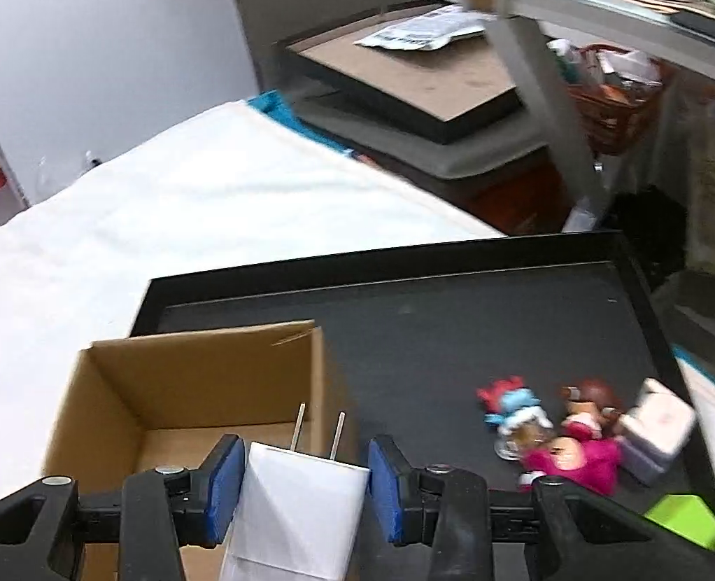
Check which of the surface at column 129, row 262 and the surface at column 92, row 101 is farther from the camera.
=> the surface at column 92, row 101
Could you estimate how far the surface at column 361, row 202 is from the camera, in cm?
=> approx. 52.5 centimetres
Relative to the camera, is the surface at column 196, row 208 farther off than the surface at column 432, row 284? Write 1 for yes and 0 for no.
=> 1
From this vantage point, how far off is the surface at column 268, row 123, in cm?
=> approx. 68.4 centimetres
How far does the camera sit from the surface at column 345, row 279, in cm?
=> approx. 43.2 centimetres
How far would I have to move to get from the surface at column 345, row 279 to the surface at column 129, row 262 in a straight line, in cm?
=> approx. 24.9 centimetres
